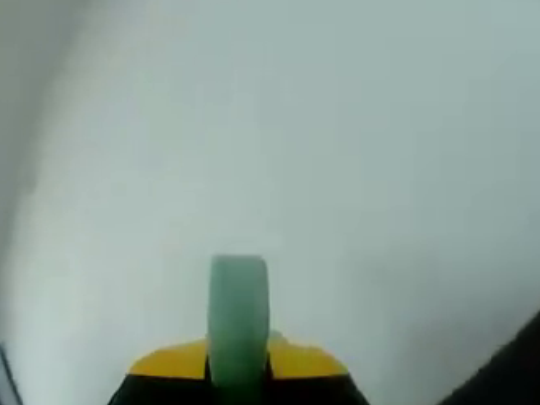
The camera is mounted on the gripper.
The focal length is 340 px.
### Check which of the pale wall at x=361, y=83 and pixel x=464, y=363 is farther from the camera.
the pale wall at x=361, y=83

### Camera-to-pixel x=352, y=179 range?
0.527 m

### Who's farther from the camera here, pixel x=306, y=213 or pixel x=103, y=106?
pixel x=103, y=106

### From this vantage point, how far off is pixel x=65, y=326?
1.092 m

